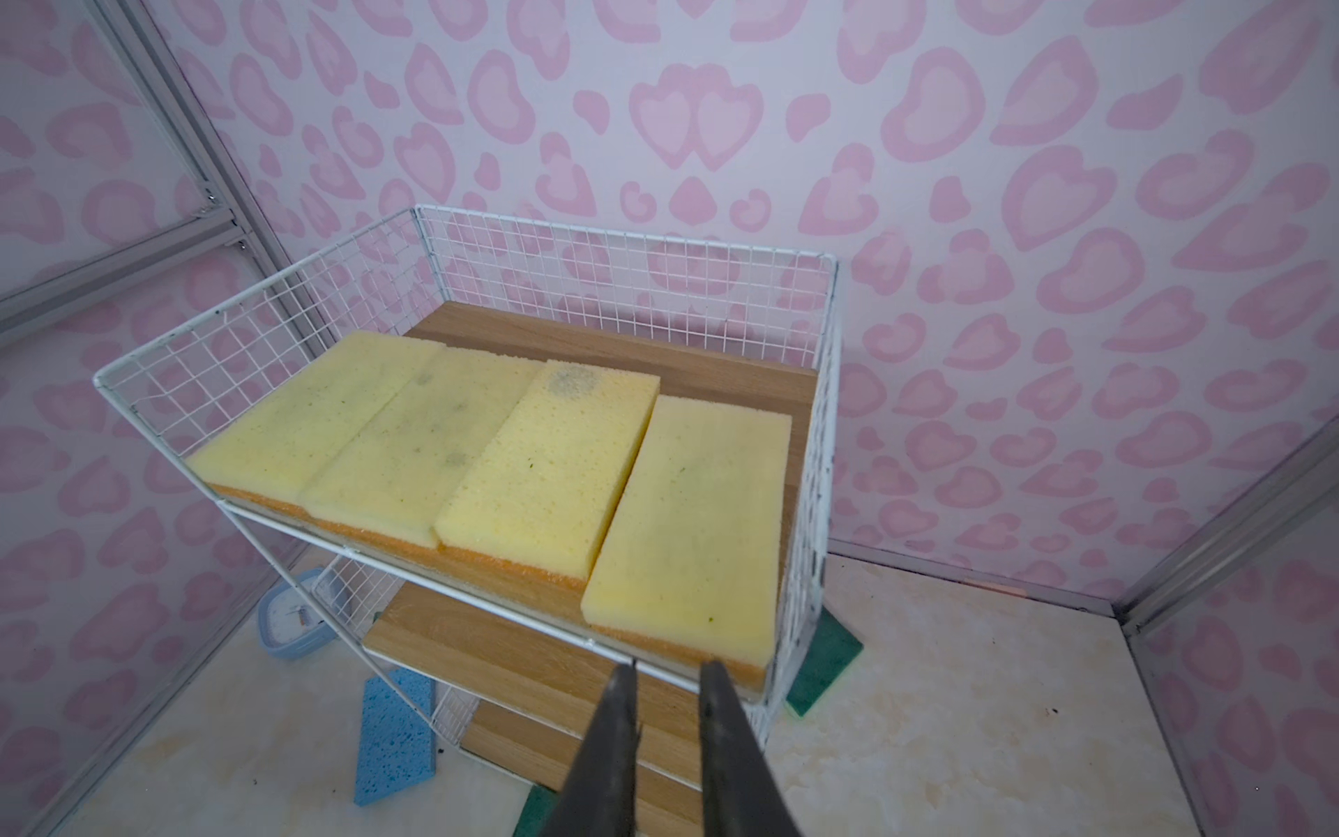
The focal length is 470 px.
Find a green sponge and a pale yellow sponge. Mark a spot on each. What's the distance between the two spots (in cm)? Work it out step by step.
Green sponge: pixel (834, 646), depth ≈ 56.6 cm
Pale yellow sponge: pixel (681, 585), depth ≈ 17.7 cm
Gap across the image ≈ 28.0 cm
Depth gap = 56.6 − 17.7 = 38.9 cm
Straight-line distance = √(gap across the image² + depth gap²) = √(28.0² + 38.9²) = 47.9 cm
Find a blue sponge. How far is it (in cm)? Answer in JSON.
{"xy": [397, 745], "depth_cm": 51.3}
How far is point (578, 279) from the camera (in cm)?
55.9
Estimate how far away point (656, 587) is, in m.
0.177
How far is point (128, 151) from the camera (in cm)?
51.4
